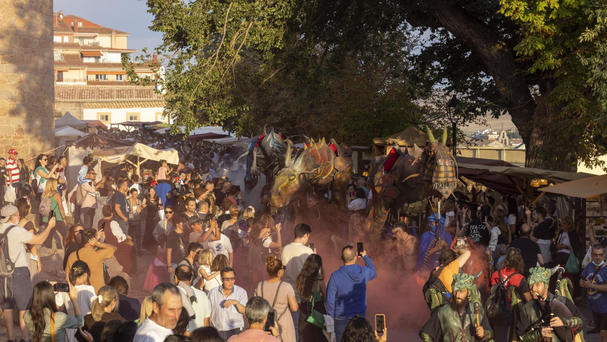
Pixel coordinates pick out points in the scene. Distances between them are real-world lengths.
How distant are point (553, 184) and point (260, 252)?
7510 mm

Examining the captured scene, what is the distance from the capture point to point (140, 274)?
13242 millimetres

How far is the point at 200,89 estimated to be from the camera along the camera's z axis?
1748 cm

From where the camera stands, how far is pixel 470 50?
21797mm

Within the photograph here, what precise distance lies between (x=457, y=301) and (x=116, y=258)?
794 centimetres

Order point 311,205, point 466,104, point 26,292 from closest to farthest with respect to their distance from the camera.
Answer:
point 26,292 → point 311,205 → point 466,104

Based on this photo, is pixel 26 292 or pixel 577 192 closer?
pixel 26 292

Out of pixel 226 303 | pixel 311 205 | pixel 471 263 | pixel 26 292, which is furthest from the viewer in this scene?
pixel 311 205

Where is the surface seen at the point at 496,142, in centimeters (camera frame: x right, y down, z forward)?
(2171, -318, 7525)

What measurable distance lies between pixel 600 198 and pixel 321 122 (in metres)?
16.3

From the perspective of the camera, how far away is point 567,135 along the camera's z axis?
50.8ft

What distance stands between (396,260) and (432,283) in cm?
306

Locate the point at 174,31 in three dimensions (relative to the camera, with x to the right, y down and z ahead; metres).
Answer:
(-3.29, -3.55, 17.08)

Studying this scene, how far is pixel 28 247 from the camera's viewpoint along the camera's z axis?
9508 millimetres

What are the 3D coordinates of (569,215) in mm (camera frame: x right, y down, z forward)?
(5805, 966, 14586)

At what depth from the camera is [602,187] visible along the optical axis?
454 inches

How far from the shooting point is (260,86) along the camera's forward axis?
19469 mm

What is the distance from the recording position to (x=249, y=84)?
2216 cm

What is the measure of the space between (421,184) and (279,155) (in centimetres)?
475

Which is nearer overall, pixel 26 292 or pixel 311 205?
pixel 26 292

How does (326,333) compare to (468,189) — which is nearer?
(326,333)

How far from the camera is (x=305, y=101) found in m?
20.5

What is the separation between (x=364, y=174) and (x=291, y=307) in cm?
1252
